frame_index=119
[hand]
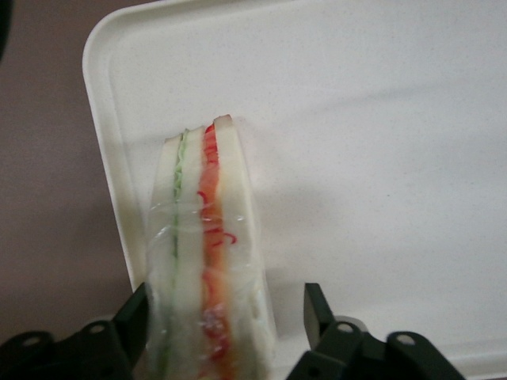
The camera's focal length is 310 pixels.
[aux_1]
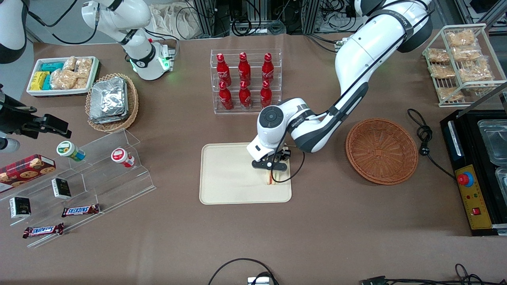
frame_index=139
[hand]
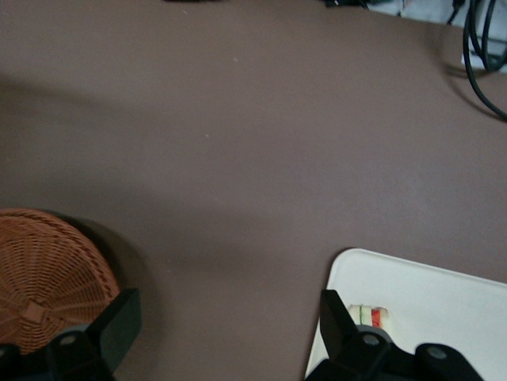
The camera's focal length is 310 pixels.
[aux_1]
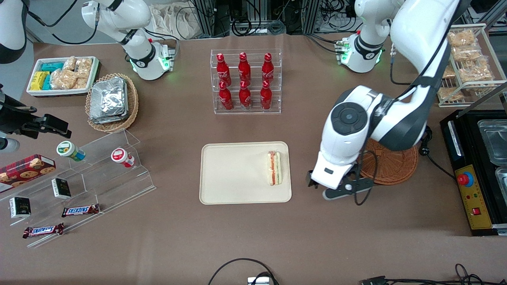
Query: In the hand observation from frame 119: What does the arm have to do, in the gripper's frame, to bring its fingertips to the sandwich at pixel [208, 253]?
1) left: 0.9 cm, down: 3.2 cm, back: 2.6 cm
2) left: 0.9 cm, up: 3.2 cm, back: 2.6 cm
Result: 2)
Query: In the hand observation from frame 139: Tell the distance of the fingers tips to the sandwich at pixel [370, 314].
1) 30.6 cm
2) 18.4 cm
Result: 1)
